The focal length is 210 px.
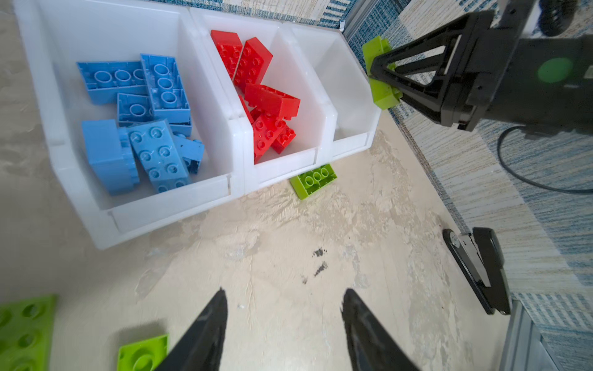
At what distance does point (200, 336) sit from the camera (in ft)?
0.22

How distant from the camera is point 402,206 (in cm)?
38.6

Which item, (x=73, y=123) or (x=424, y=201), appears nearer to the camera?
(x=73, y=123)

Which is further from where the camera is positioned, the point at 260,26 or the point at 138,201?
the point at 260,26

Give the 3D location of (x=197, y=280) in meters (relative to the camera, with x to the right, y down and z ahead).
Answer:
(-0.083, 0.090, 0.197)

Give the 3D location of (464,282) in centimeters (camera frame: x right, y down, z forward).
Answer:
(33.5, 18.0, 38.6)

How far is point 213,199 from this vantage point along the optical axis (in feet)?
0.65

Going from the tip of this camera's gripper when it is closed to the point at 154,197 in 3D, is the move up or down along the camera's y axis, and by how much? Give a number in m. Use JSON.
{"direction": "up", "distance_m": 0.037}

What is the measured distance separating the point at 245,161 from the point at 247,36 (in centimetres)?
16.2

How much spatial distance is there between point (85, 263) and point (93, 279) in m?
0.01

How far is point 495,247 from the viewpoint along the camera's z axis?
352mm

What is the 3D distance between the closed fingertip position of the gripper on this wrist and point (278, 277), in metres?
0.15

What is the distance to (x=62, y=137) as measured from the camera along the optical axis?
12.5 cm

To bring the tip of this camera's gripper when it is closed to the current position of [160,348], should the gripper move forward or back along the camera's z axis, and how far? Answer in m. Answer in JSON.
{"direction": "forward", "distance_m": 0.066}

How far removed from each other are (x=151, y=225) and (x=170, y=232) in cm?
3.5

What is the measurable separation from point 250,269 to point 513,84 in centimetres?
26.5

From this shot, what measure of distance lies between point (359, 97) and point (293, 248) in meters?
0.25

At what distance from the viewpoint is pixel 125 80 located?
20.8 centimetres

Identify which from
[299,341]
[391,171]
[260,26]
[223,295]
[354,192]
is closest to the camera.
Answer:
[223,295]

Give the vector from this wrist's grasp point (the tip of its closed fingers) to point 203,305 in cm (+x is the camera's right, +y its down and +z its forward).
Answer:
(-7.4, 5.9, 9.8)

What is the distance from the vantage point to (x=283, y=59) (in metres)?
0.28

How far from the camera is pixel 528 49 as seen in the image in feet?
0.48

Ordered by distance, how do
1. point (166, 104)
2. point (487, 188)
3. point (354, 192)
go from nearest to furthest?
point (166, 104), point (354, 192), point (487, 188)

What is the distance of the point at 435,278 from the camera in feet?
1.16

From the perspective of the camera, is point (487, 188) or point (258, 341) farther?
point (487, 188)

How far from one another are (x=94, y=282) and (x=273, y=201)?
176 millimetres

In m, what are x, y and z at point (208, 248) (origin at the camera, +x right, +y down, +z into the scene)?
(-0.077, 0.067, 0.212)
